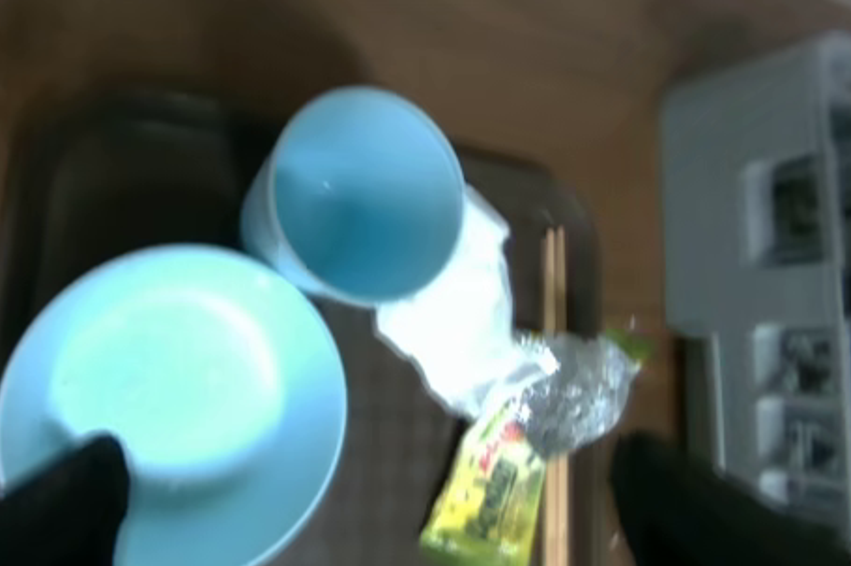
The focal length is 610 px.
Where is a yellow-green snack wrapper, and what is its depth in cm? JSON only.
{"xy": [481, 529], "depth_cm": 30.2}
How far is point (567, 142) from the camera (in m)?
0.376
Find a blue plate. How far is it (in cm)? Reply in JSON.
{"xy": [176, 357], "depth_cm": 25.6}
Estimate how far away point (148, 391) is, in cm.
25.0
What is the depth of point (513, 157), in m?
0.356
